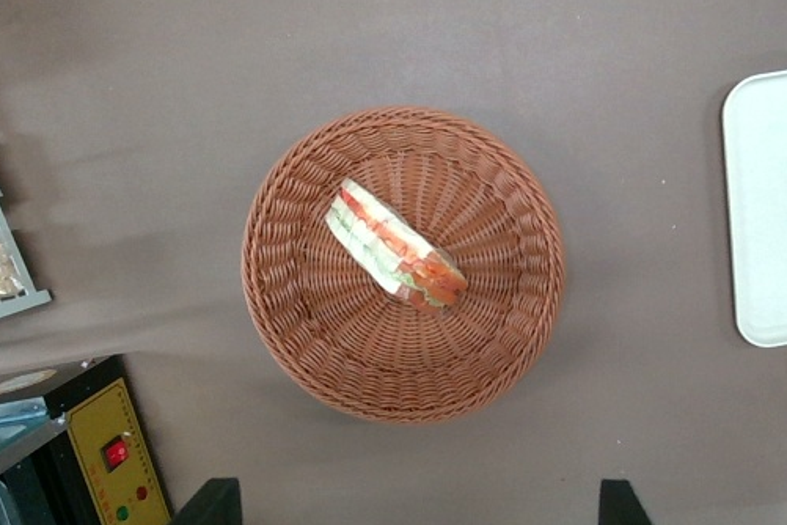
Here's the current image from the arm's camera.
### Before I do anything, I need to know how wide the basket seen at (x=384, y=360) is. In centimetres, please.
about 28.9 cm

